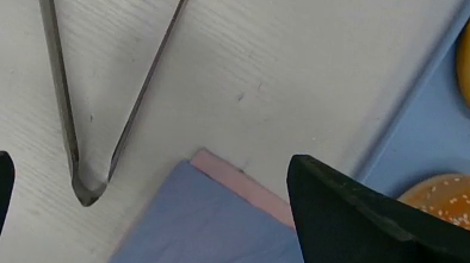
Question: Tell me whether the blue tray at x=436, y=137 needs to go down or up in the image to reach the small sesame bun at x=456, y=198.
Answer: down

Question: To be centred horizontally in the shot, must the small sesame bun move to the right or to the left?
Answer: left

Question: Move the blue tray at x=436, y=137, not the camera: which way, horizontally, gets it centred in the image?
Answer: left

